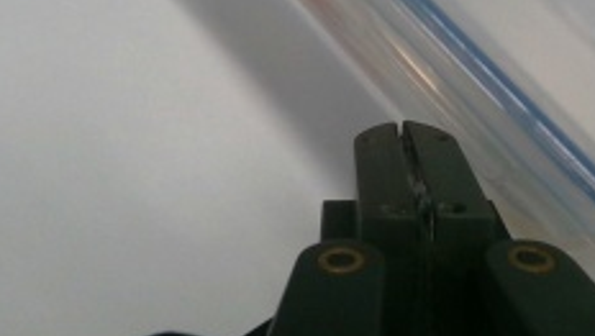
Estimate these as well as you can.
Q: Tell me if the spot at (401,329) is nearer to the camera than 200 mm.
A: yes
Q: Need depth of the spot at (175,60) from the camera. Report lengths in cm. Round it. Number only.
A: 18
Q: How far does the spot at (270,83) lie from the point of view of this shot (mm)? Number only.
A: 170
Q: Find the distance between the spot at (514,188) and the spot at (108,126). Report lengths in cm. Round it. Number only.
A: 12
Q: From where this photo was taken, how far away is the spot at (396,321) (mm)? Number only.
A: 80
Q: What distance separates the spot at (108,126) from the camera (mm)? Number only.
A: 174
